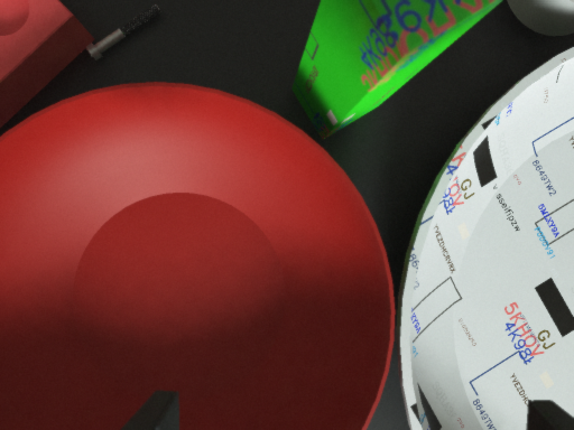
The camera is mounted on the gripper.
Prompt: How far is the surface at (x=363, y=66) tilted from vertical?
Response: around 0 degrees

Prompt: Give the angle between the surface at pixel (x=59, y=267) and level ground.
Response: around 29 degrees

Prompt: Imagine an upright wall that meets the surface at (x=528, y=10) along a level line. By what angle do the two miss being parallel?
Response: around 0 degrees

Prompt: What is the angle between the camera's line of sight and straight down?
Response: around 4 degrees

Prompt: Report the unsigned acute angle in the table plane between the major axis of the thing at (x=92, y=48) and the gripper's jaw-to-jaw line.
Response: around 37 degrees

